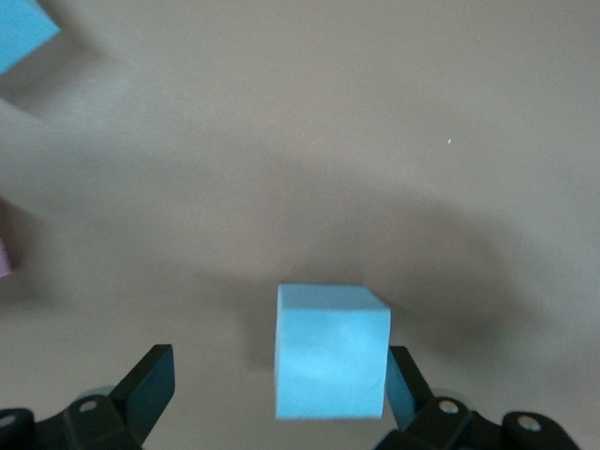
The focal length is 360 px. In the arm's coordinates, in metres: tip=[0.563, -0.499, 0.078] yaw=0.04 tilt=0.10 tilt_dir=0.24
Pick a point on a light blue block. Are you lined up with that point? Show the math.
Light blue block: pixel (332, 341)
Where the gripper would land: (278, 346)
Gap right in the image: about 0.028 m
Gap up in the image: about 0.002 m
Image right, in the arm's axes = (cos(yaw), sin(yaw)) = (cos(0.04), sin(0.04)) = (0.999, 0.040)
Image up, in the arm's axes = (-sin(yaw), cos(yaw)) = (-0.040, 0.999)
Move = gap right * image right + gap up * image up = 0.028 * (0.999, 0.040) + 0.002 * (-0.040, 0.999) = (0.028, 0.003) m
New position = tip + move = (0.563, -0.499) + (0.028, 0.003) = (0.591, -0.496) m
Length of the move = sqrt(0.028^2 + 0.003^2) = 0.028 m
Lined up (within 0.02 m)? 0.028 >= 0.02, so no
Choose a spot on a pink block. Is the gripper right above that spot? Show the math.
Pink block: pixel (5, 264)
Where the gripper would land: (278, 346)
Gap right in the image: about -0.172 m
Gap up in the image: about 0.039 m
Image right, in the arm's axes = (cos(yaw), sin(yaw)) = (cos(0.04), sin(0.04)) = (0.999, 0.040)
Image up, in the arm's axes = (-sin(yaw), cos(yaw)) = (-0.040, 0.999)
Move = gap right * image right + gap up * image up = -0.172 * (0.999, 0.040) + 0.039 * (-0.040, 0.999) = (-0.173, 0.032) m
New position = tip + move = (0.563, -0.499) + (-0.173, 0.032) = (0.390, -0.467) m
Length of the move = sqrt((-0.173)^2 + 0.032^2) = 0.176 m
Lined up (within 0.02 m)? 0.176 >= 0.02, so no
